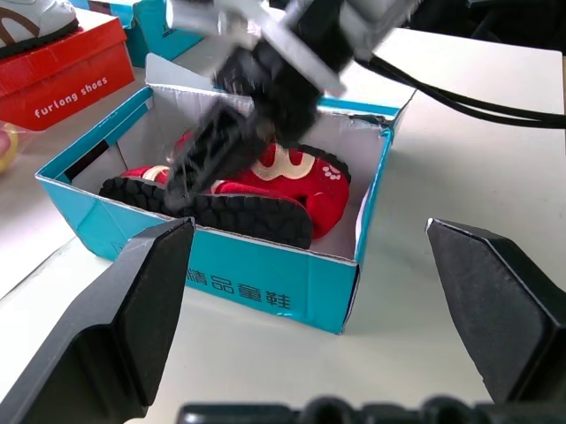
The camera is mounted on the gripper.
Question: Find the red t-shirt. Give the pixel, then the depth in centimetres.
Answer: not found

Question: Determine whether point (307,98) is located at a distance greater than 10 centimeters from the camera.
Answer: yep

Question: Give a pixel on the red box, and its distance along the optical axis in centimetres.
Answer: (66,84), 42 centimeters

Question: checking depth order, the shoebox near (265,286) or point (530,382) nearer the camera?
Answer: point (530,382)

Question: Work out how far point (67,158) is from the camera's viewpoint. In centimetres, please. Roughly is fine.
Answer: 24 centimeters

